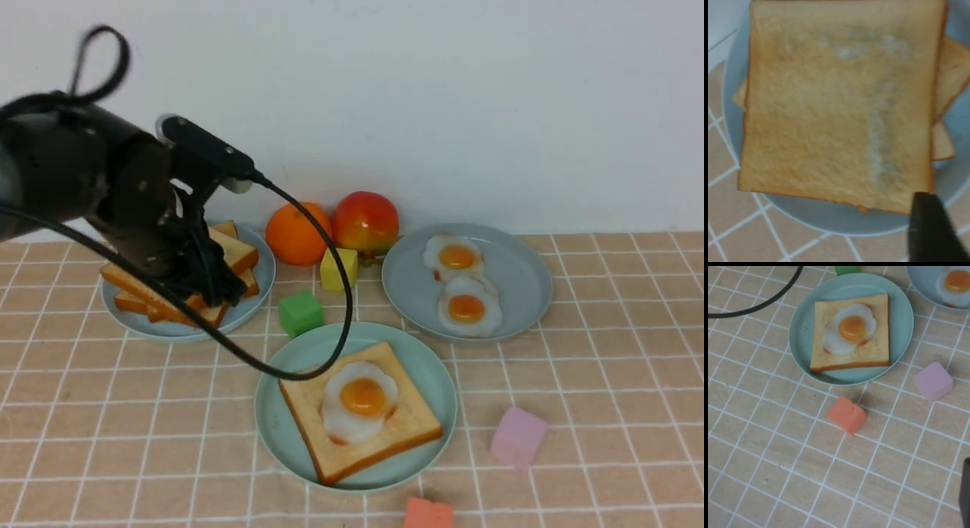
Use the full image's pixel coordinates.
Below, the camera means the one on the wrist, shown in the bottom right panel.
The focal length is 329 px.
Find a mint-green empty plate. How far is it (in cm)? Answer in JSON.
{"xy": [801, 334], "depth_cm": 52.1}
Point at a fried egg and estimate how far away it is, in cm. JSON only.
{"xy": [850, 328], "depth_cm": 46.8}
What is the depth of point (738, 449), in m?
0.49
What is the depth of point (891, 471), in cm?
43.0
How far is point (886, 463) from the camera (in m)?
0.43
